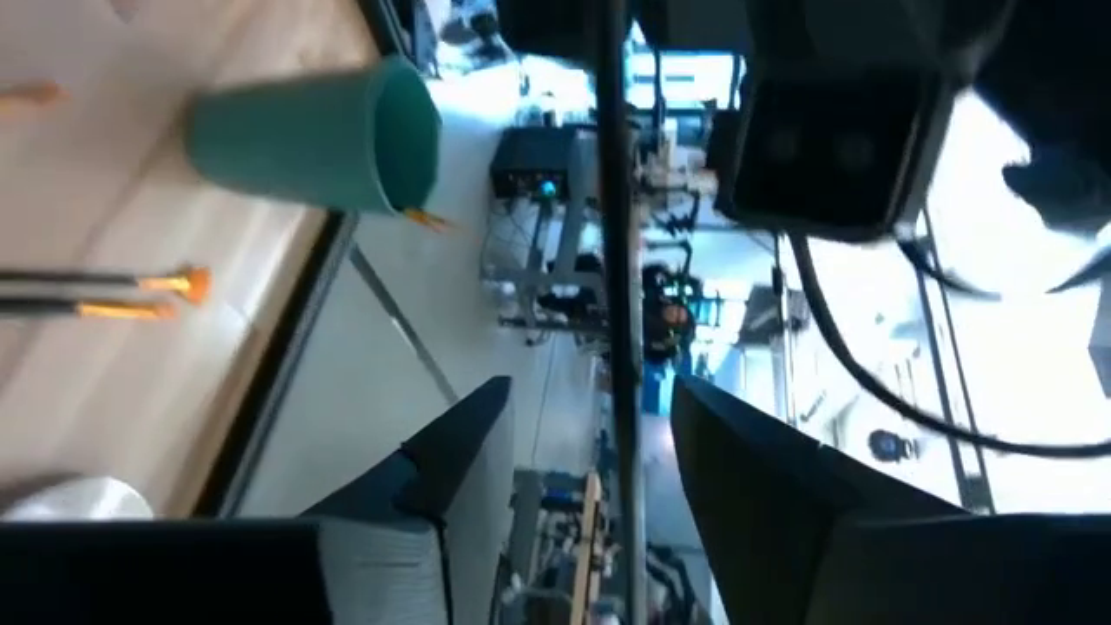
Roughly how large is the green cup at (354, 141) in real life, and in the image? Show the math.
True size ~ 13.9 cm
Opposite edges: (199, 172), (440, 125)
Size in pixels = sqrt((440 - 199)**2 + (172 - 125)**2) = 246 px
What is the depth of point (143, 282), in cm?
29.0
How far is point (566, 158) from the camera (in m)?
3.484
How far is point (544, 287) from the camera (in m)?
3.540
